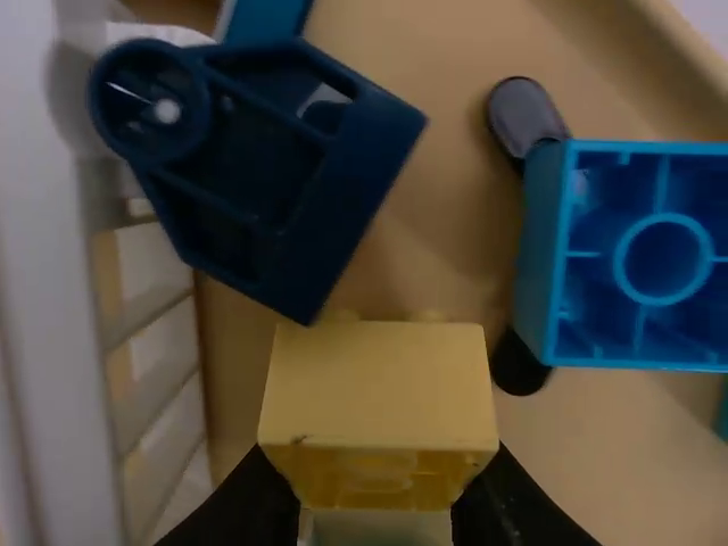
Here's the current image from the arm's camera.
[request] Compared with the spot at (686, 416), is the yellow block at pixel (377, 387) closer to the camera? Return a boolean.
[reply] true
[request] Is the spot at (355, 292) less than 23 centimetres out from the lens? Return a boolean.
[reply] true
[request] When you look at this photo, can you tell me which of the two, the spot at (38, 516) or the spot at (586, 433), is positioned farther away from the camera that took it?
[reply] That would be the spot at (586, 433).
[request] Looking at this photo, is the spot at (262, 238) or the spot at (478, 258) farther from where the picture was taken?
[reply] The spot at (478, 258) is deeper.
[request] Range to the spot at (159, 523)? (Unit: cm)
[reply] Roughly 8.1 centimetres.
